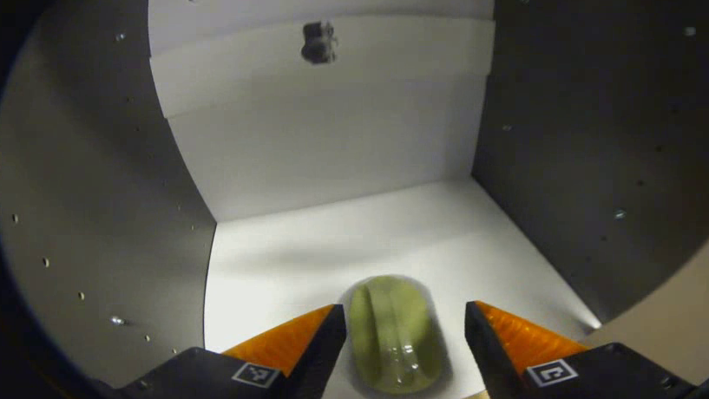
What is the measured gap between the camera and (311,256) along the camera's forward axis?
0.985 ft

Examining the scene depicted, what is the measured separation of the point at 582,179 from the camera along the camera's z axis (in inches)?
6.96

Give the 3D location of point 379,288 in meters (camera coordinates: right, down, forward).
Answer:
(0.018, 0.079, 0.207)

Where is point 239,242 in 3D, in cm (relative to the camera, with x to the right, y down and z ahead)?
(-14.5, 6.2, 32.5)

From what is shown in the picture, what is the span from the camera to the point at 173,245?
23.2 centimetres

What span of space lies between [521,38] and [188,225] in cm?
42.0

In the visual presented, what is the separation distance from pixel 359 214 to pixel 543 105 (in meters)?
0.254

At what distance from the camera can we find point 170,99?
0.226m

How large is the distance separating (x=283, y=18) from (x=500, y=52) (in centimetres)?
23.5

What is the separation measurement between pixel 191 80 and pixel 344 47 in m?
0.162

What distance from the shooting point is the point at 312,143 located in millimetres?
305

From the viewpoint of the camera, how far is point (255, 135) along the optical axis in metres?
0.282

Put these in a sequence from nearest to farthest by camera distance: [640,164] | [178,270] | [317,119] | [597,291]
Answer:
[640,164] < [597,291] < [178,270] < [317,119]

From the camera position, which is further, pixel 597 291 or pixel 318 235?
pixel 318 235

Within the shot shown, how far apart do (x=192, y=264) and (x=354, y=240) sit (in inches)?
7.40

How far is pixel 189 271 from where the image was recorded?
248mm

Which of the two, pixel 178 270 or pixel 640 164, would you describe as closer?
pixel 640 164

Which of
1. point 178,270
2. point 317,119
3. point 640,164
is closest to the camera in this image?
point 640,164

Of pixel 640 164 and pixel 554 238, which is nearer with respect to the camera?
pixel 640 164

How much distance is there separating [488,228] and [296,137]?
0.824ft

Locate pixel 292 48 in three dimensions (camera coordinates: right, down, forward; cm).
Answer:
(-6.6, -16.2, 22.7)

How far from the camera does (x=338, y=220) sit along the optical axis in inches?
13.47

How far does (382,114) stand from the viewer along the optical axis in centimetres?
29.8
